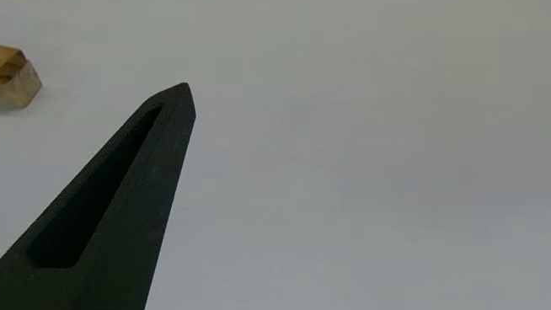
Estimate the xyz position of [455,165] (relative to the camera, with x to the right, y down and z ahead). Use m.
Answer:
(0.129, 0.008, 0.376)

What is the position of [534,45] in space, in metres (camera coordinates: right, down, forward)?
(0.236, -0.099, 0.463)

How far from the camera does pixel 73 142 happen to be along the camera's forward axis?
0.432 meters

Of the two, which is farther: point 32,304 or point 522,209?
point 522,209

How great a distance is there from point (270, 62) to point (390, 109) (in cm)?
11.9

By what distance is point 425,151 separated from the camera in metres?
0.389

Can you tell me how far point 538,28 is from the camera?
0.480 meters

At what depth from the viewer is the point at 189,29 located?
1.728 feet

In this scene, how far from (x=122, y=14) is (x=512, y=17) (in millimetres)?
383

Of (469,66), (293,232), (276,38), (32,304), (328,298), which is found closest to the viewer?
(32,304)

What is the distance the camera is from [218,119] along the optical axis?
0.434 meters

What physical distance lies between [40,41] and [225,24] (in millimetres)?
170

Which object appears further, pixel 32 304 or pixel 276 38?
pixel 276 38

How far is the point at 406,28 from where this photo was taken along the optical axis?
0.498m

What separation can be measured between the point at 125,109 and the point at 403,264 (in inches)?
10.00

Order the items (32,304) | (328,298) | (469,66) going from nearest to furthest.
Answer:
(32,304)
(328,298)
(469,66)

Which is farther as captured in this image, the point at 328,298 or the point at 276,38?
the point at 276,38

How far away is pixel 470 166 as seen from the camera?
1.229ft

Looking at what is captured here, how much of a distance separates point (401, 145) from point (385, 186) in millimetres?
43

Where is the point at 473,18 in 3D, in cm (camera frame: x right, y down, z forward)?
(19.2, -13.3, 50.0)

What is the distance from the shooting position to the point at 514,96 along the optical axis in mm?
420

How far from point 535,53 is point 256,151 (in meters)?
0.264

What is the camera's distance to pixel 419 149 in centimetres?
39.0
